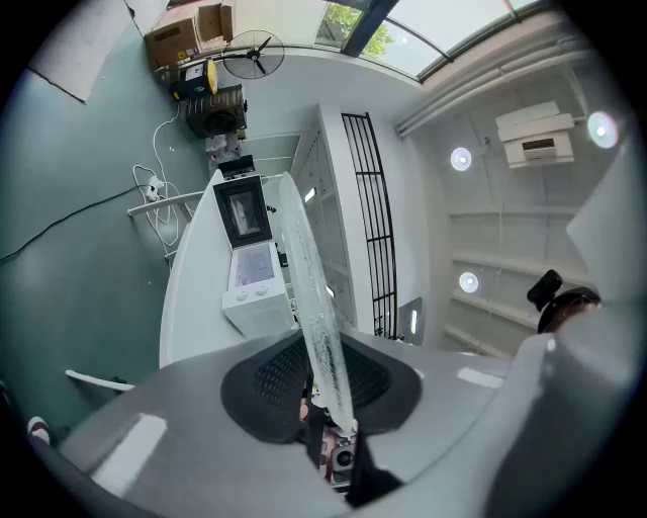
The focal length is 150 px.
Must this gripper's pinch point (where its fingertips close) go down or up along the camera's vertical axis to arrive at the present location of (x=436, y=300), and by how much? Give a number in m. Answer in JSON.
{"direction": "down", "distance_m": 1.159}

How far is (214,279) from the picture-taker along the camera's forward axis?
1.688 feet

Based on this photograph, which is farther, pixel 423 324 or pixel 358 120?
pixel 423 324

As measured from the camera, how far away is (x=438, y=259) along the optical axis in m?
3.42

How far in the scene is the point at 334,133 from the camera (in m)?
2.53

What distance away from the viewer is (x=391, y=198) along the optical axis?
10.362ft

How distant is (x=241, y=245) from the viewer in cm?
80.7

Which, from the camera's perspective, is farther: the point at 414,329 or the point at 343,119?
the point at 414,329

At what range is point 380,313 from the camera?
348.1cm

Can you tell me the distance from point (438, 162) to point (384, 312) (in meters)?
4.04

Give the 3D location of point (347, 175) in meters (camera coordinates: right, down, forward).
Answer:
(0.531, -1.591, 2.727)

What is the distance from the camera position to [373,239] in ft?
10.29

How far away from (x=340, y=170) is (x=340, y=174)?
84mm

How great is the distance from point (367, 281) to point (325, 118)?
11.335ft

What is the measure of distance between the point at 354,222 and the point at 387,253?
1.12 meters

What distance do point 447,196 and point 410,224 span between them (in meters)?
1.19

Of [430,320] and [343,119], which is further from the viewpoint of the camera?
[430,320]

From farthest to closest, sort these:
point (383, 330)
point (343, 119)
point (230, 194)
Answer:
point (383, 330)
point (343, 119)
point (230, 194)

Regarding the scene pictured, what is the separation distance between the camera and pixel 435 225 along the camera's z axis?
3349 mm

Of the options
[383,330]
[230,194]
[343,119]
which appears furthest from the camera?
[383,330]

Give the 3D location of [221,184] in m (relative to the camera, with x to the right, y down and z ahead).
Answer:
(-0.496, -0.369, 0.652)

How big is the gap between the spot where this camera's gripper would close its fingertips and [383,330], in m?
4.25

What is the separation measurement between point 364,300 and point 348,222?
1.68m

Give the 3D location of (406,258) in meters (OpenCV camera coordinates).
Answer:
(2.134, 0.028, 3.443)

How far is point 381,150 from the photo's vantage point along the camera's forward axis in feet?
9.73

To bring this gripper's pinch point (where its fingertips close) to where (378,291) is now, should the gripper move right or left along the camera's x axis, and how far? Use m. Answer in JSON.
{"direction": "right", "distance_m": 1.362}

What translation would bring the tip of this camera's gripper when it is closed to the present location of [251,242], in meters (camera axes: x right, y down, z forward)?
(-0.396, -0.139, 0.708)
